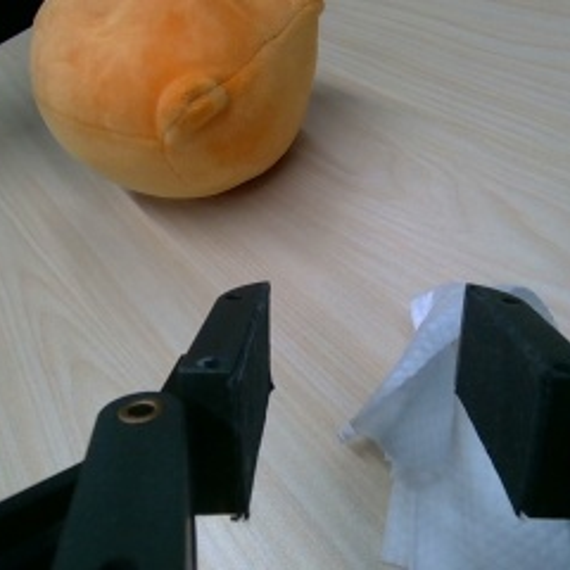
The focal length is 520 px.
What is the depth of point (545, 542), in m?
0.13
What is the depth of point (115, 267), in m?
0.27
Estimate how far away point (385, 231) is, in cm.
23.5
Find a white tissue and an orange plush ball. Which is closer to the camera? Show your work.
White tissue: at (454, 526), depth ≈ 15.2 cm
Orange plush ball: at (174, 77), depth ≈ 20.1 cm
Depths: 15.2 < 20.1
Closer: white tissue
